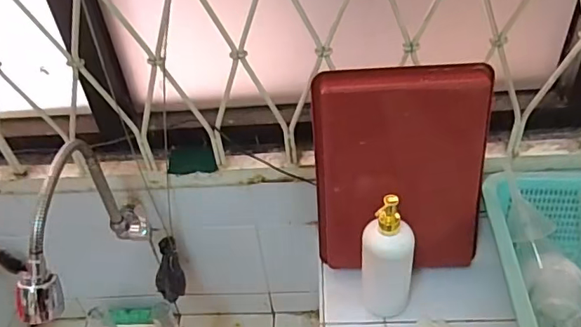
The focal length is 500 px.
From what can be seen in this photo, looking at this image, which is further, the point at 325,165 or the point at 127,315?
the point at 127,315

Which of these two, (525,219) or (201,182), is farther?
(201,182)

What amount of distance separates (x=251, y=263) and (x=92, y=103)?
0.427 m

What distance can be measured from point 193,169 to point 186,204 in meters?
0.168

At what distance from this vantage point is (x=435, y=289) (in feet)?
2.491

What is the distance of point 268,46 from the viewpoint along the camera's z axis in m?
0.889

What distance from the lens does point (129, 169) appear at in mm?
825

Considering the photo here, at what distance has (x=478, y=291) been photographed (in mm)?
743

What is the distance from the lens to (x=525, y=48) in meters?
0.806

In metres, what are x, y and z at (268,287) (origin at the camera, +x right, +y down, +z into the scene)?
(-0.045, 0.251, 1.007)

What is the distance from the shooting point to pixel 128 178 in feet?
2.696

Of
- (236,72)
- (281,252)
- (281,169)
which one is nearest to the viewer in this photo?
(236,72)

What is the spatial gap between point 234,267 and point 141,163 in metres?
0.342

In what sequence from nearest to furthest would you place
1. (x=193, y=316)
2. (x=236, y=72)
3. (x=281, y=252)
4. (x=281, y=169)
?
(x=236, y=72), (x=281, y=169), (x=281, y=252), (x=193, y=316)

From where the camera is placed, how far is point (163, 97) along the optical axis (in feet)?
2.306

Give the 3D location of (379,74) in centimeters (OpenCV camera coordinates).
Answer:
(12.0, -12.0, 66.5)

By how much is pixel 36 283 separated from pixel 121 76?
1.208 feet

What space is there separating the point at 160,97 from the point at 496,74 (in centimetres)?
46.1

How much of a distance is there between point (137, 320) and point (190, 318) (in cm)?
11.0

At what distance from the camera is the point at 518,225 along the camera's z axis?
715mm

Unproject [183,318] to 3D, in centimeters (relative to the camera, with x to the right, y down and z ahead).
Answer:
(-22.9, 33.3, 106.7)

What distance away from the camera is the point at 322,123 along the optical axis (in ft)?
2.181

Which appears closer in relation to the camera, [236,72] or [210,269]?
[236,72]
